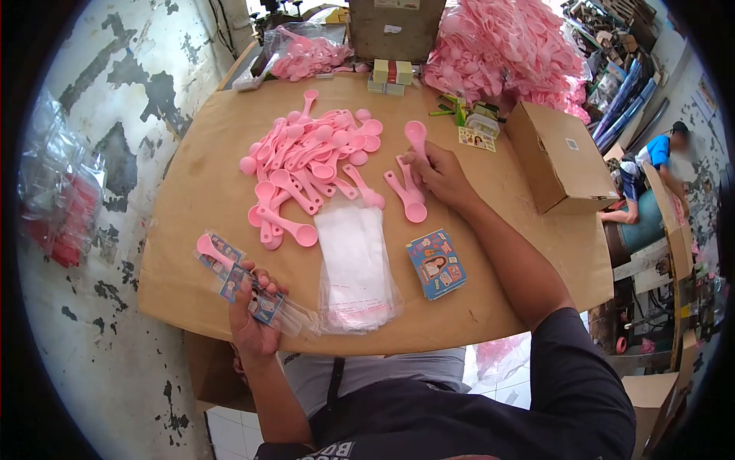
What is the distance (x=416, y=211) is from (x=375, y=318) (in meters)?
0.19

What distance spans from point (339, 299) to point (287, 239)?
132 millimetres

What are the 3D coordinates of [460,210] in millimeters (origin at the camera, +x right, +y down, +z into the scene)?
(140, -22, 378)

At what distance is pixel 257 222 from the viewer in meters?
0.36

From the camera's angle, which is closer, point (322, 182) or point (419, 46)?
point (322, 182)

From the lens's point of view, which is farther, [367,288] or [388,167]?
[388,167]

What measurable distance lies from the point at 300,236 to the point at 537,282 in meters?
0.39

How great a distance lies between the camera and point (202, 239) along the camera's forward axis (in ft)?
1.15

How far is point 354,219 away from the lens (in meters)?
0.39

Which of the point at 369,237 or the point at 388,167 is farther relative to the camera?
the point at 388,167

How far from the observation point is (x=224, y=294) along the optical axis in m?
0.29

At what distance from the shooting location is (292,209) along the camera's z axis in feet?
1.29

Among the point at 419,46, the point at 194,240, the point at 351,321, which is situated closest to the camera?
the point at 351,321

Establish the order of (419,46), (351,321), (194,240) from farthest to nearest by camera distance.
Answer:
(419,46) → (194,240) → (351,321)

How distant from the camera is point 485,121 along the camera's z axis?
498mm

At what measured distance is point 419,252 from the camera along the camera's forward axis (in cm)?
36.0

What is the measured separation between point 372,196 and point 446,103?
0.35 metres

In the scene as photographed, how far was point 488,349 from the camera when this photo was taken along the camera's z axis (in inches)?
21.28

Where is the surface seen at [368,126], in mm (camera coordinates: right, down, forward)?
(-15, -196, 447)

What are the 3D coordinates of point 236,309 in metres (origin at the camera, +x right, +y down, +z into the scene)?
(-0.187, 0.114, 0.259)

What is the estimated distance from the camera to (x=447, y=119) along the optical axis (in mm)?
511

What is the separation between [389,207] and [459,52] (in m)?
0.40

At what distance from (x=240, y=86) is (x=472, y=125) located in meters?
0.64
